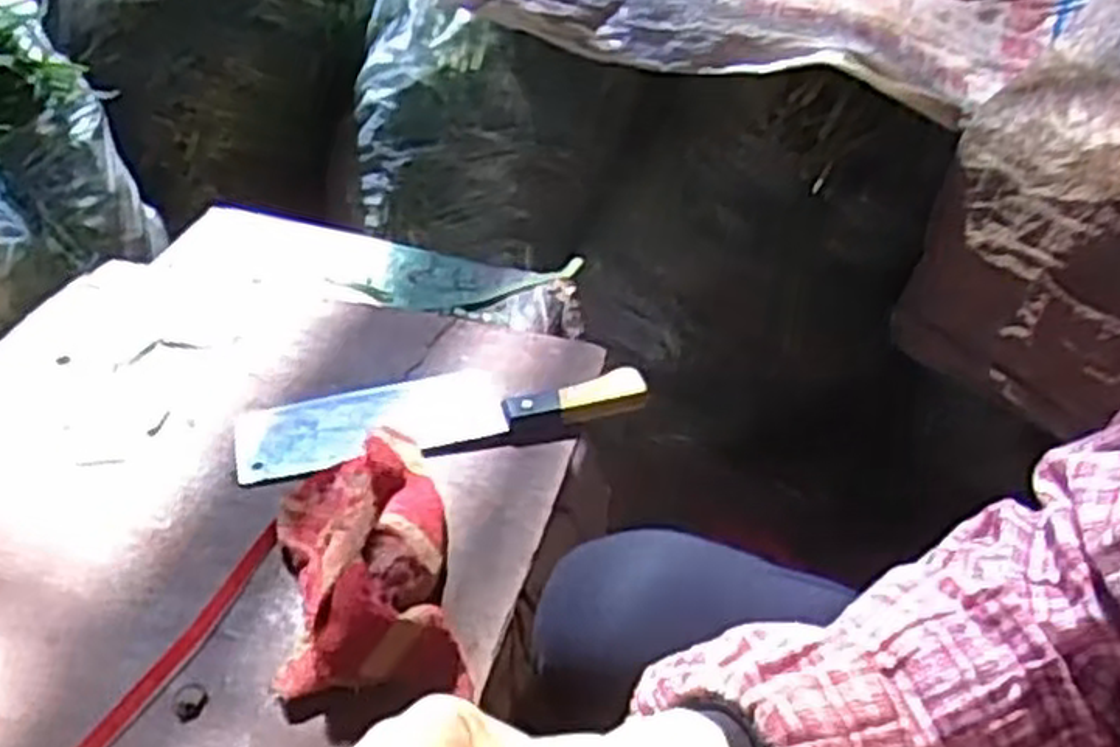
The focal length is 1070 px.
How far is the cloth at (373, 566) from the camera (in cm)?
60.2
